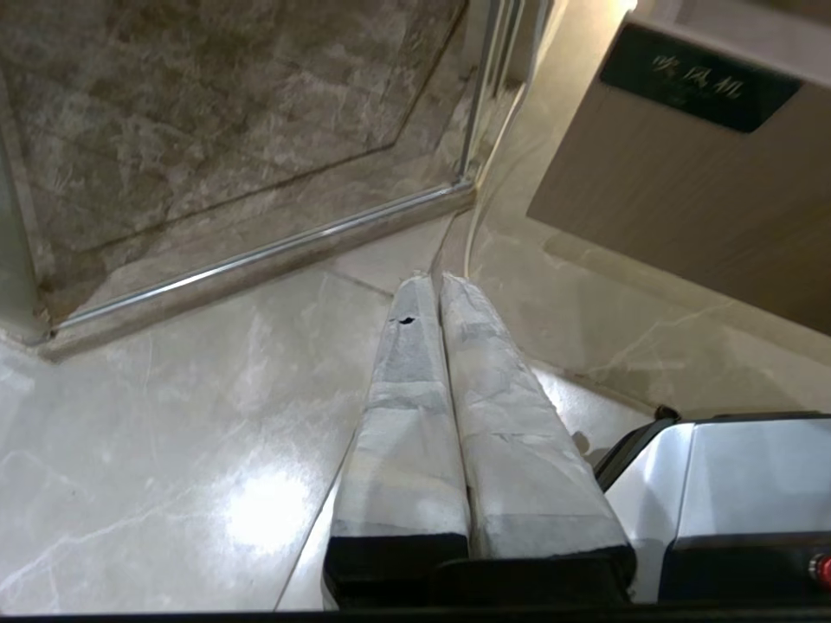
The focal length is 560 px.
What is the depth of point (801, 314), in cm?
48.9
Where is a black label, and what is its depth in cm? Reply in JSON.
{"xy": [698, 76], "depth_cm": 30.1}
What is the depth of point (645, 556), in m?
0.403
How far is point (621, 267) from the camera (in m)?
0.735
